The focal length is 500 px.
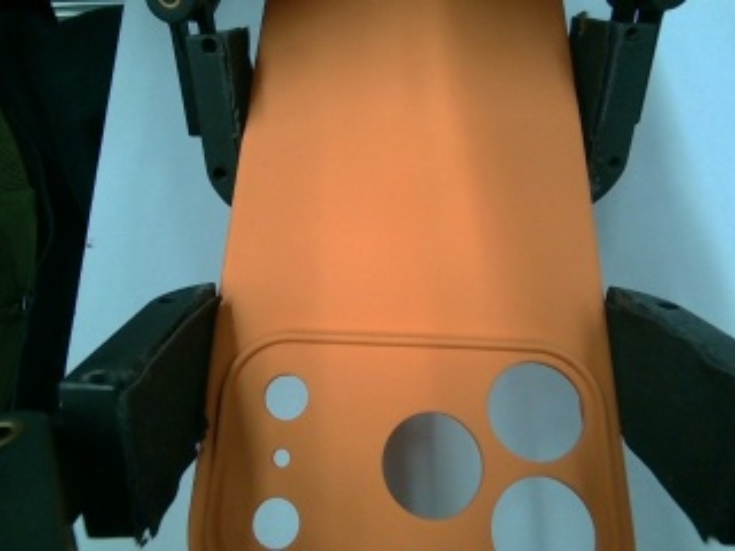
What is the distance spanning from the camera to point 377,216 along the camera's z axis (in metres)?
0.09

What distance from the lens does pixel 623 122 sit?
108 mm

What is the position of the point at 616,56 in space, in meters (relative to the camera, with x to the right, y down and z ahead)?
(0.050, -0.044, 0.101)

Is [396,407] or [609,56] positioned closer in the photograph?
[396,407]

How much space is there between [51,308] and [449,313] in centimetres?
21.5

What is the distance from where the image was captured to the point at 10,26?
272 mm

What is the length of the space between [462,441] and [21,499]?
12.9 cm

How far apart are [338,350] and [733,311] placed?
156 millimetres

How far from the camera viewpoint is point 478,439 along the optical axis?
0.08 meters

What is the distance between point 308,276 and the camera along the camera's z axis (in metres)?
0.09

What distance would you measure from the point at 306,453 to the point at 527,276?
47 millimetres

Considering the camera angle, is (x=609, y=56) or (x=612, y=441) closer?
(x=612, y=441)

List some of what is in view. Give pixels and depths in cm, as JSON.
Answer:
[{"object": "case", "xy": [412, 207], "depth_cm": 9.0}]

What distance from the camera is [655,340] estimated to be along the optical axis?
7.4cm

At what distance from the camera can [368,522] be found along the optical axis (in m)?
0.07

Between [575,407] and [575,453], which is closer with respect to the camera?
[575,453]

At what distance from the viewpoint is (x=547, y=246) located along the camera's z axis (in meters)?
0.09

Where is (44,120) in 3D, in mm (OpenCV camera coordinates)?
(-165, -79, 250)
